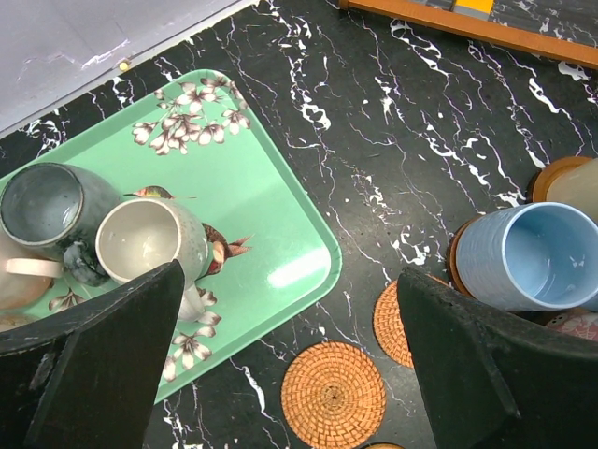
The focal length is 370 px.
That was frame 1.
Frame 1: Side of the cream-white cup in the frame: left.
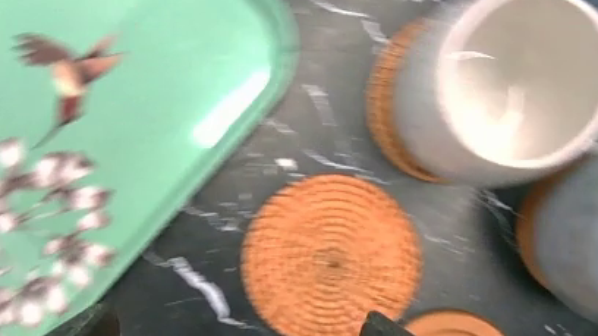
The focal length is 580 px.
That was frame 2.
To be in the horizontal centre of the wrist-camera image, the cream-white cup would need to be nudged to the left.
